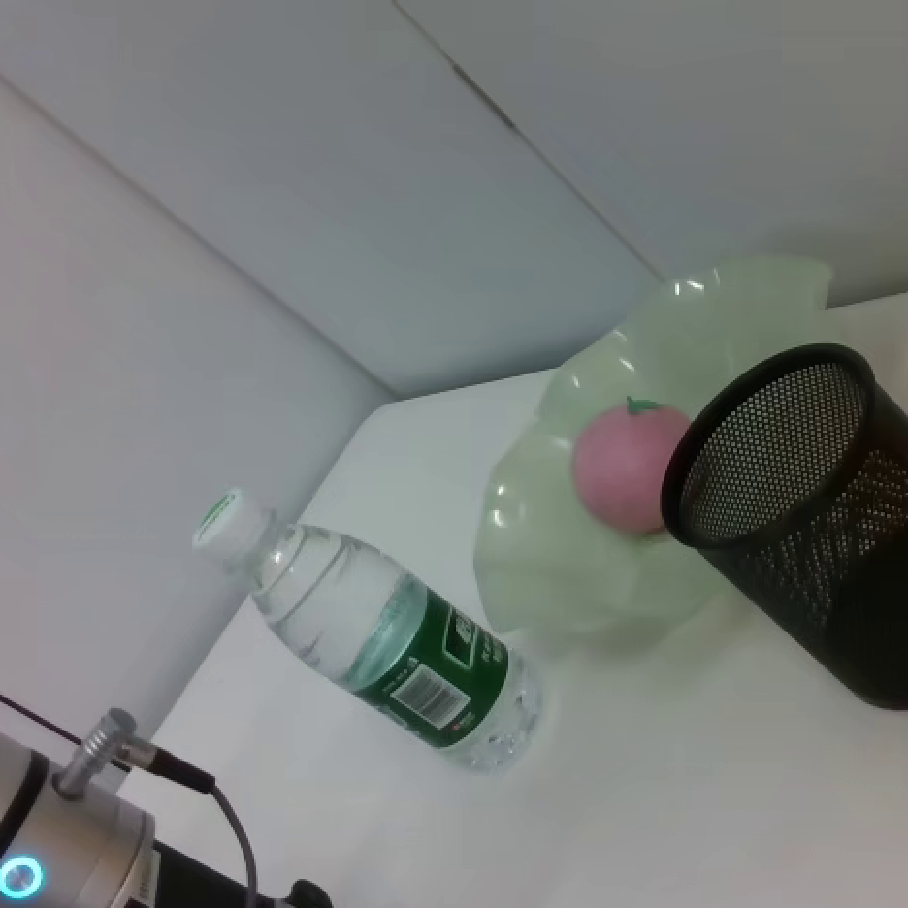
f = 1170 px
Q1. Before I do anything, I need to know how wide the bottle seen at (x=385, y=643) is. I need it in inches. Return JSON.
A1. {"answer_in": 2.3}

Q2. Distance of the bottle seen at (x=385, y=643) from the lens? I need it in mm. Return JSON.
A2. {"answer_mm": 513}

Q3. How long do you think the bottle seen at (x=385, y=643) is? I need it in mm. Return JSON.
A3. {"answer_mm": 181}

